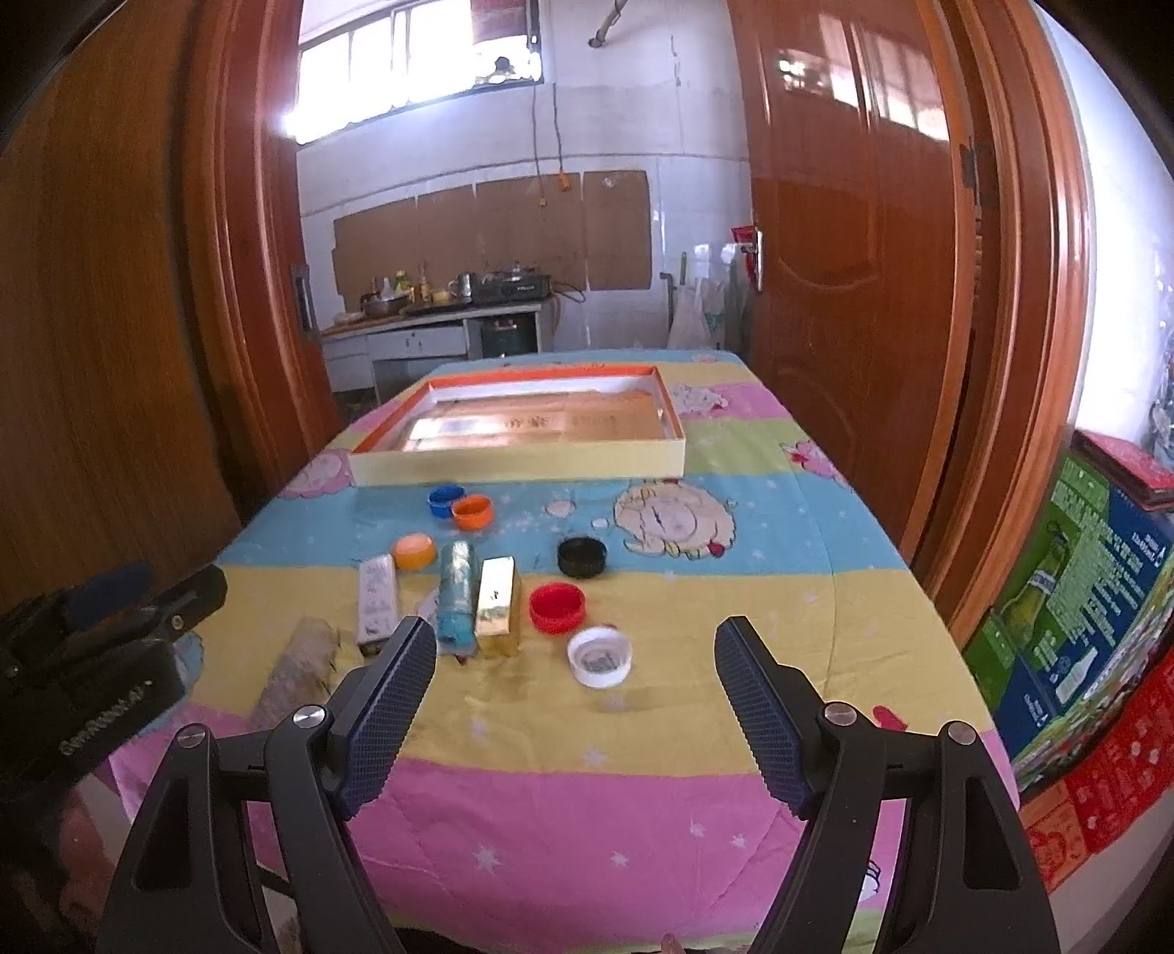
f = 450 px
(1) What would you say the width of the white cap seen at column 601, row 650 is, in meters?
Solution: approximately 0.030 meters
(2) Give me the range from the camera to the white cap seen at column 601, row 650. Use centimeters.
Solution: approximately 20.8 centimeters
